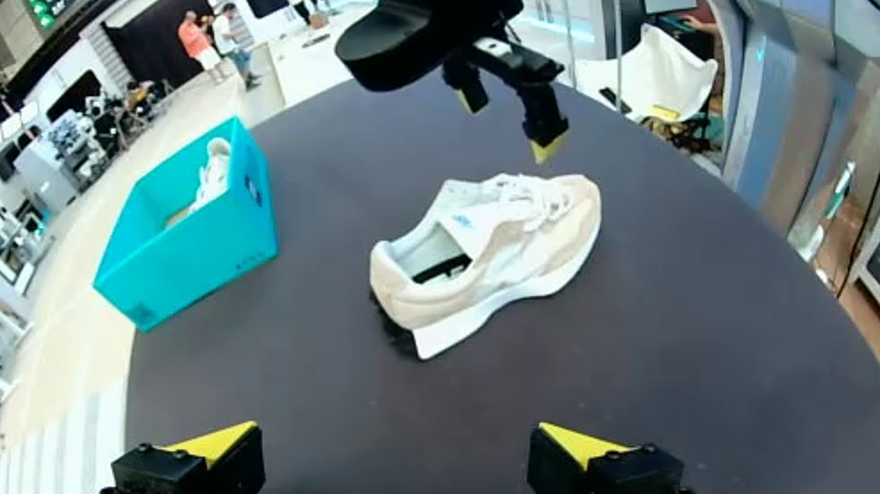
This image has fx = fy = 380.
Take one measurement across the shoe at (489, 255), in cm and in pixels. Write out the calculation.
Real size ≈ 14.0 cm
Endpoints: (450, 181), (514, 302)
Apparent size = √((514 - 450)² + (302 - 181)²) = 137 px
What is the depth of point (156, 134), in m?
4.998
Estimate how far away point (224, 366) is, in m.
0.460
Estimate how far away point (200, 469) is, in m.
0.068
